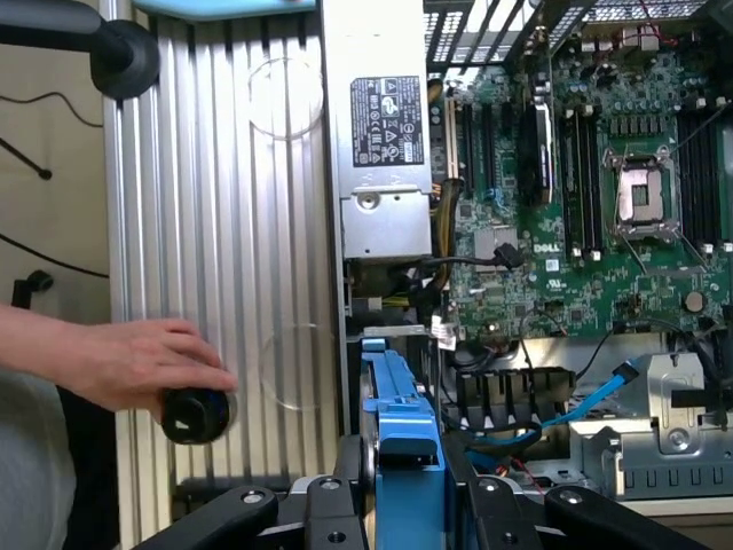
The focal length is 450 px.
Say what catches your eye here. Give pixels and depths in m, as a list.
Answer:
- ribbed metal table [229,206]: 0.492 m
- black knob [195,415]: 0.438 m

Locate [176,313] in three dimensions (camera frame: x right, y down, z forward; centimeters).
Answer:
(-20.6, 3.6, 49.1)

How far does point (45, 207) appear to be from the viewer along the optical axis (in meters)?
1.36

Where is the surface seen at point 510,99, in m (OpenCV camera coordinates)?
(0.151, -0.189, 0.468)

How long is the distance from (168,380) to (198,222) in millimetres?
172

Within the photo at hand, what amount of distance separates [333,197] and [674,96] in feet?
1.31

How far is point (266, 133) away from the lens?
492mm

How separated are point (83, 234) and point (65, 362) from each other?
1.14 m

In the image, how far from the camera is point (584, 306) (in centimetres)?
46.7

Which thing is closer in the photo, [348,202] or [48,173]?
[348,202]

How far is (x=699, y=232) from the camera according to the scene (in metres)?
0.47

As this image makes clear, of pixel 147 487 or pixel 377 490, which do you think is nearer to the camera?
pixel 377 490

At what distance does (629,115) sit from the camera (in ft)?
1.53

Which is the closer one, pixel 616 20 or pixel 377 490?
pixel 377 490

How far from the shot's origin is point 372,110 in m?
0.32

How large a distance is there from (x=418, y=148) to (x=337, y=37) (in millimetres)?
99

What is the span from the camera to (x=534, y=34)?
0.41 m

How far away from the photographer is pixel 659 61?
1.533 ft
